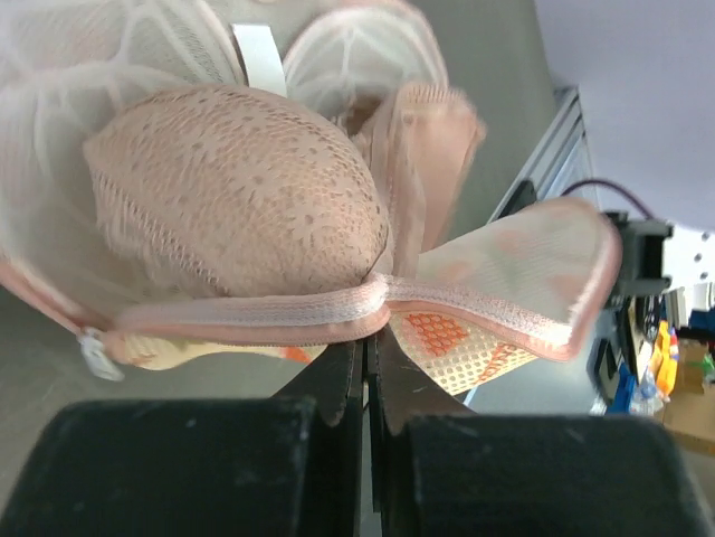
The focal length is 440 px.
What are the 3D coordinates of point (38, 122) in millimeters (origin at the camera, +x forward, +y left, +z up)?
(170, 128, 58)

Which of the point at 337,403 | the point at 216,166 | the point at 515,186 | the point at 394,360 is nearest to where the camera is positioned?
the point at 337,403

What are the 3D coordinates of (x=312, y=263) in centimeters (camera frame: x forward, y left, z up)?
(12.2, 1.4, 0.2)

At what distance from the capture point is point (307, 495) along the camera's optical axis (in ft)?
0.12

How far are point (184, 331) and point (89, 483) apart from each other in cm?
9.1

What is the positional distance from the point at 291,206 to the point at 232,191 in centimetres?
1.6

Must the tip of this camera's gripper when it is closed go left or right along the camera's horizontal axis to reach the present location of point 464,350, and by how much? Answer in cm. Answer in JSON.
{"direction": "right", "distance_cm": 3.4}

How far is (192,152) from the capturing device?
0.12m

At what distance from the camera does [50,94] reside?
0.559 ft

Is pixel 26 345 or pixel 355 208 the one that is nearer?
pixel 355 208

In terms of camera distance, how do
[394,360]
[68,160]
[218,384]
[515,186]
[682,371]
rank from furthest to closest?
[682,371] > [515,186] > [218,384] > [68,160] > [394,360]

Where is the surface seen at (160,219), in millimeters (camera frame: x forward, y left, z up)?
(123, 58, 14)

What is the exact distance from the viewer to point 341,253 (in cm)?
12.6

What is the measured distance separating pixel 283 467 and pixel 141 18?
21.0 cm

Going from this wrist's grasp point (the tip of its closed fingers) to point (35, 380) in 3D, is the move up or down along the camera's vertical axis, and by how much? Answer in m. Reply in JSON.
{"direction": "down", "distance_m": 0.030}

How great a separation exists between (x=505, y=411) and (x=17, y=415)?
8.88 inches

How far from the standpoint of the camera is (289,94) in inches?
9.93

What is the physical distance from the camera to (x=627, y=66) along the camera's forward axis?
57.2 cm

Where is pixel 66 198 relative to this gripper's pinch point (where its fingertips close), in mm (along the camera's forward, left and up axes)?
(30, 124, 48)

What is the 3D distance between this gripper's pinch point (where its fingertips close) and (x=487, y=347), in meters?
0.04

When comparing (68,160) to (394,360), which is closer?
(394,360)

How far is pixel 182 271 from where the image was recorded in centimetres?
12.5

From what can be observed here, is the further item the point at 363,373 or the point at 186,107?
the point at 186,107

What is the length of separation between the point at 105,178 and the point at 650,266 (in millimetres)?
412

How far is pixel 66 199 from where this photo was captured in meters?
0.18

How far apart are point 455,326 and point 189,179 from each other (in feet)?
0.31

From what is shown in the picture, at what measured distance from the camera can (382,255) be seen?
139mm
